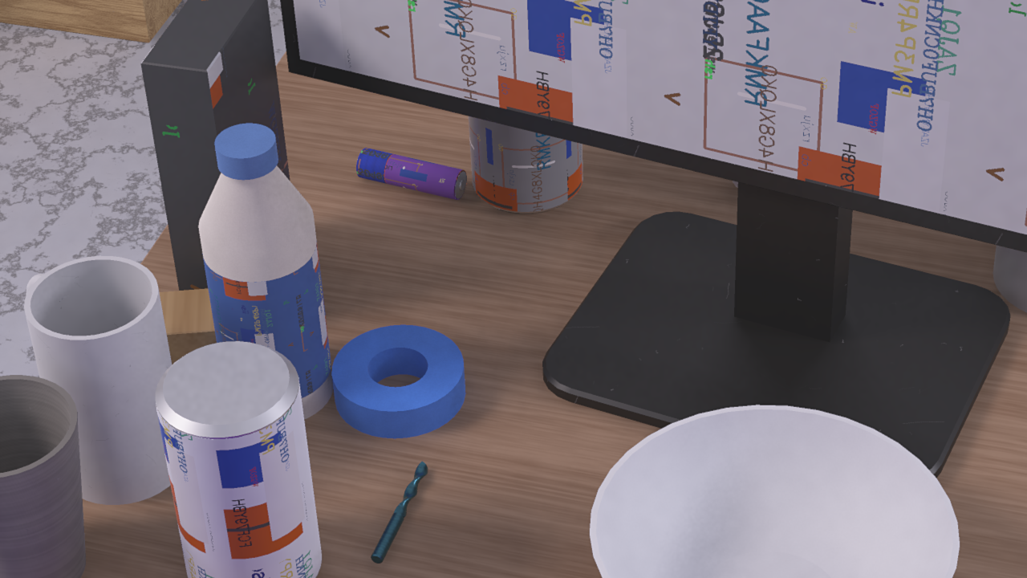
Input: I need to know: is the can at pixel (239,463) over 2 metres from the camera?
Output: no
Input: From this vantage point, how far off is the battery at pixel (412,173) (m)? Roughly is fine.
Output: 1.3 metres
Input: Next, the distance between the point at (142,29) and the mug at pixel (106,368). I need it in m. Roughly is fine.
Output: 2.0 metres
Input: Let me know the depth of the mug at pixel (106,368). I need it in m. Roughly is fine.
Output: 1.1 metres
